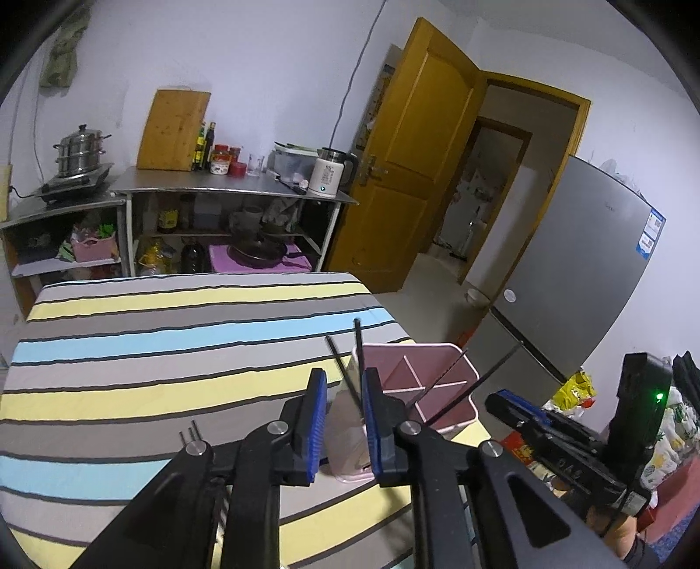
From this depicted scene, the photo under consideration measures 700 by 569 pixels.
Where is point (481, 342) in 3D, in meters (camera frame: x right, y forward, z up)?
(0.619, 1.113, -0.165)

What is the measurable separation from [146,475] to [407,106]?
1.730m

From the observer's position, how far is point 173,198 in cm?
109.1

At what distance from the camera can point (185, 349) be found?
0.339m

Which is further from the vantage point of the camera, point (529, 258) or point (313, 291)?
point (529, 258)

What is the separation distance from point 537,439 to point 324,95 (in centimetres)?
176.2

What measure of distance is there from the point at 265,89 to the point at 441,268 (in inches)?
109.26

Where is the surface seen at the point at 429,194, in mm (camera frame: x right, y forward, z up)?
(593, 1733, 796)

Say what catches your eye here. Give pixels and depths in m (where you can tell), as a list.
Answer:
- fridge (582, 280)
- open door (416, 174): 1.548 m
- caddy (437, 354): 0.312 m
- steel shelf (218, 188): 0.931 m

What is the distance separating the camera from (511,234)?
94.20 inches

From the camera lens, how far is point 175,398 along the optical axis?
0.274 m

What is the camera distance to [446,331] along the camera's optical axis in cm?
200.1

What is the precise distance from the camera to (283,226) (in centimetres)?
153.1

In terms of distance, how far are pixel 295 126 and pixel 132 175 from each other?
94.9cm

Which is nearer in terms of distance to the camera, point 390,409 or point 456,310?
point 390,409

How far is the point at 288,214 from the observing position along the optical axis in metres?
1.471

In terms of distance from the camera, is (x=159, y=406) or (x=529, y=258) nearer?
(x=159, y=406)

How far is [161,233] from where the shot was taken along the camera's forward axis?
3.699 ft
